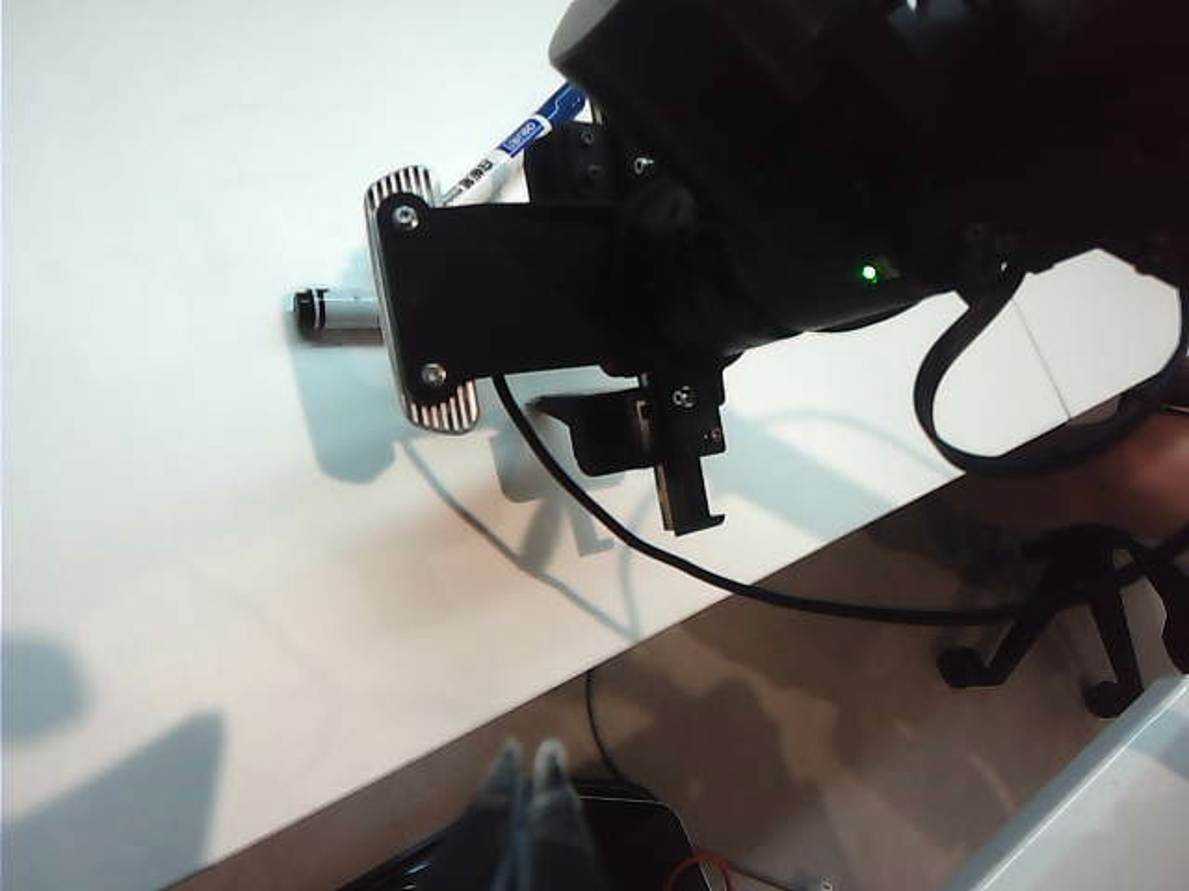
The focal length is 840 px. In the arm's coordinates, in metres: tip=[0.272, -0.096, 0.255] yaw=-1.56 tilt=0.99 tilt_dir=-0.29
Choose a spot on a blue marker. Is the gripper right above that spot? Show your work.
Blue marker: pixel (489, 167)
Where the gripper would land: (294, 805)
Offset right in the image ≈ 0.036 m
Offset up in the image ≈ 0.263 m
Image right, in the arm's axes = (cos(yaw), sin(yaw)) = (cos(-1.56), sin(-1.56)) = (0.011, -1.000)
Image up, in the arm's axes = (-sin(yaw), cos(yaw)) = (1.000, 0.011)
Move = offset right * image right + offset up * image up = 0.036 * (0.011, -1.000) + 0.263 * (1.000, 0.011) = (0.263, -0.033) m
Goal = tip + move = (0.272, -0.096) + (0.263, -0.033) = (0.535, -0.129) m
Length of the move = sqrt(0.263^2 + (-0.033)^2) = 0.265 m
Lined up (within 0.02 m)? 0.265 >= 0.02, so no
